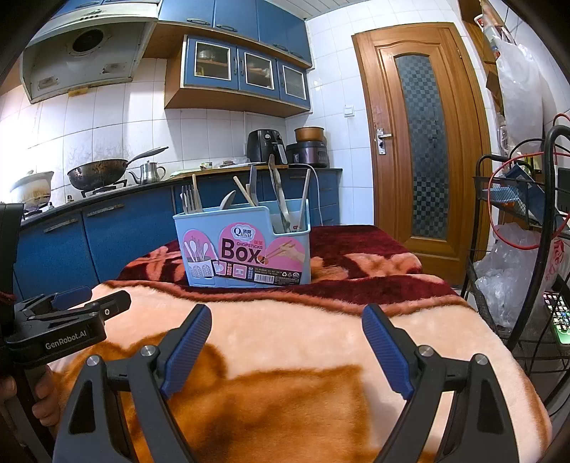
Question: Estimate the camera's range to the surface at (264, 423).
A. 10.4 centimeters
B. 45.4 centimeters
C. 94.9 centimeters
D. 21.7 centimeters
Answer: A

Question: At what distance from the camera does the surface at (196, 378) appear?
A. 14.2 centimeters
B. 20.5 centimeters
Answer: A

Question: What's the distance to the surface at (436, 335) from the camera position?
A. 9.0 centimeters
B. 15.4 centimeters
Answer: B

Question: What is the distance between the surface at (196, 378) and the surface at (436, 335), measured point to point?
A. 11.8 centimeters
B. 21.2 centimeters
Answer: B

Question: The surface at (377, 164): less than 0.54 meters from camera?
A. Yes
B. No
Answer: B

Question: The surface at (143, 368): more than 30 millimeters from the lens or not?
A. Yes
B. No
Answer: A

